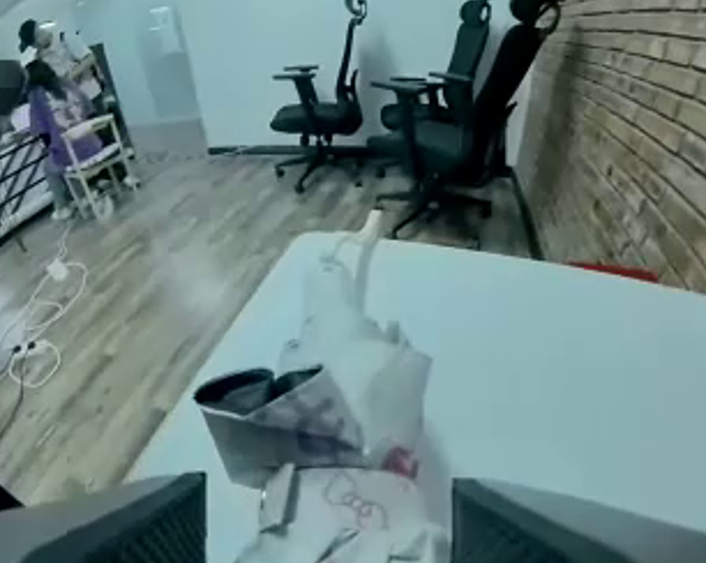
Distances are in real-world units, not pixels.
Measured point to point, pixel (395,153) and pixel (446,91) are 69 cm apart.
Seen from the camera, pixel (393,86) lies at a depth of 133 cm.
Between pixel (395,153) and pixel (631,287), the one lying at greater depth is pixel (395,153).
